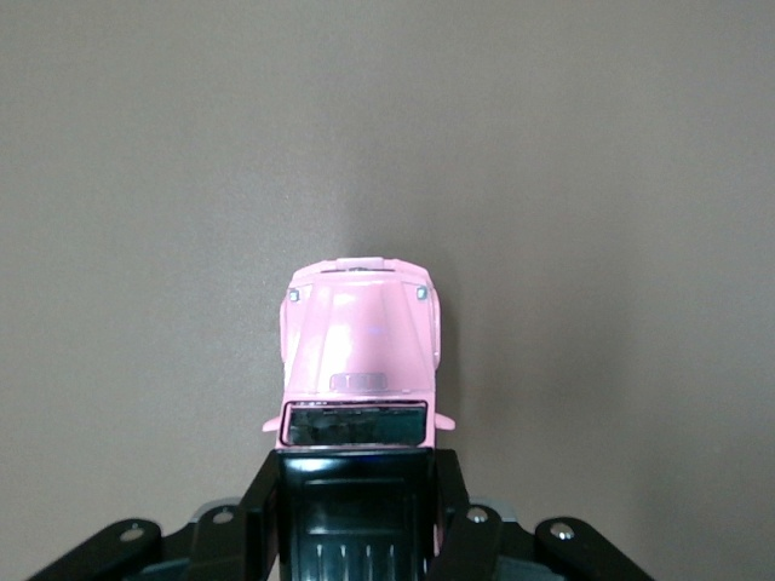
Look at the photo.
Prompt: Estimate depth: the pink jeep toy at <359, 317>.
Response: I'd say 14.3 centimetres.

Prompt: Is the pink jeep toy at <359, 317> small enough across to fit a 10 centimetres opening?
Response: yes

